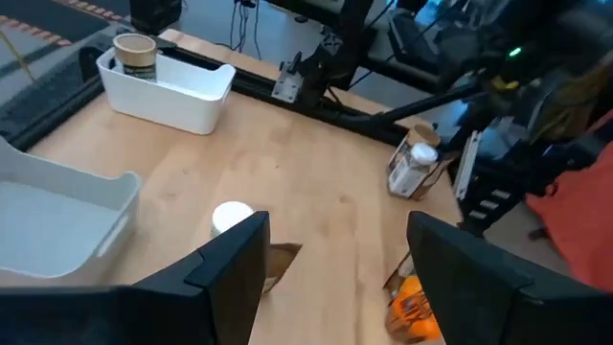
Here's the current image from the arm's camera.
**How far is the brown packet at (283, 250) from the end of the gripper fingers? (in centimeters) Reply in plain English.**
Measured from the fingertips, the brown packet at (283, 250) is 21.6 centimeters away.

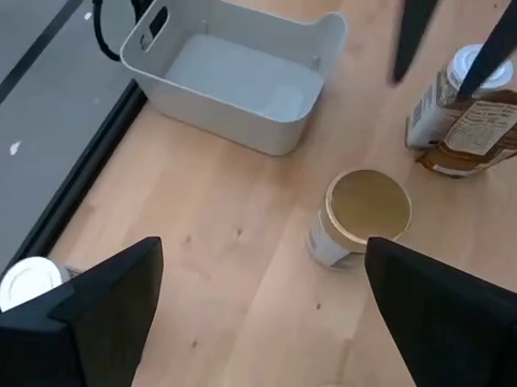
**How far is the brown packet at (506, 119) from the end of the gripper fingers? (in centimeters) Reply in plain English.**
Measured from the fingertips, the brown packet at (506, 119) is 27.2 centimeters away.

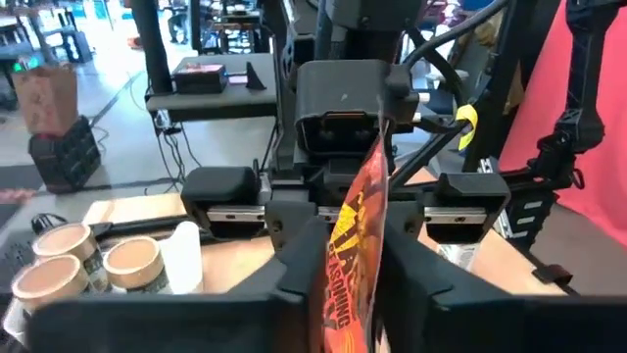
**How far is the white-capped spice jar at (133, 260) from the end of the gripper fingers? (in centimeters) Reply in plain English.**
Measured from the fingertips, the white-capped spice jar at (133, 260) is 34.0 centimeters away.

